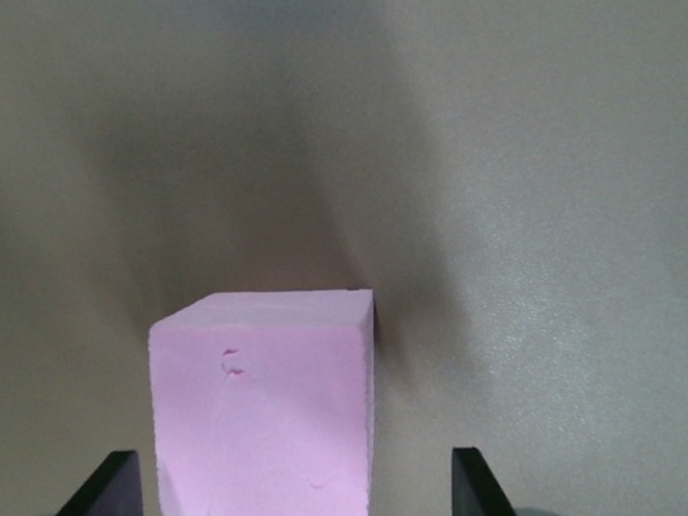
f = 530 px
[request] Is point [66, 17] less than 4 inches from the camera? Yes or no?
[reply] No.
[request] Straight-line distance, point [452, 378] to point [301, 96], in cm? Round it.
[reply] 12 centimetres.
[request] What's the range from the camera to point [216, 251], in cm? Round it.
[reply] 21 centimetres.
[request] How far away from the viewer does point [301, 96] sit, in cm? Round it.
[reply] 20 centimetres.
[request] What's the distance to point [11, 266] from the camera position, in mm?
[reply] 215 millimetres.
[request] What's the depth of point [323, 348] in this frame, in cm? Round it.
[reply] 14 centimetres.
